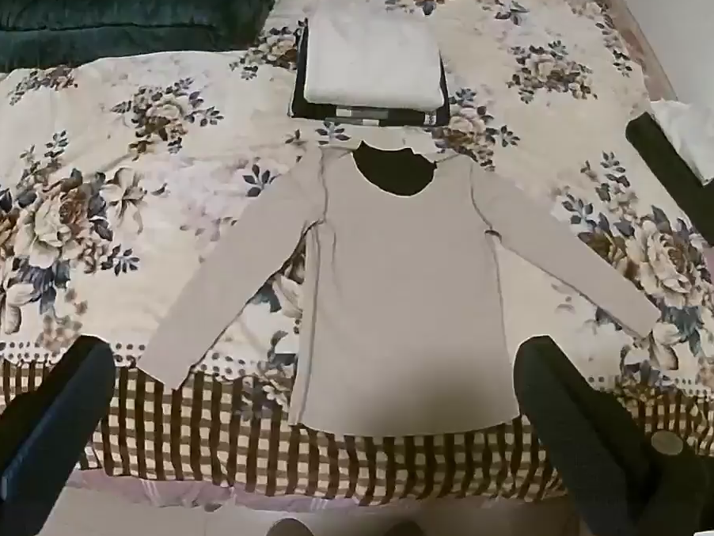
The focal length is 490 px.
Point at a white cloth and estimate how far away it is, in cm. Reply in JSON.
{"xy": [363, 58], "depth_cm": 79.5}
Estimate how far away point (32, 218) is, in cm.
77.2
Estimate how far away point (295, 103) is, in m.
0.871
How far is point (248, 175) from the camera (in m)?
0.808
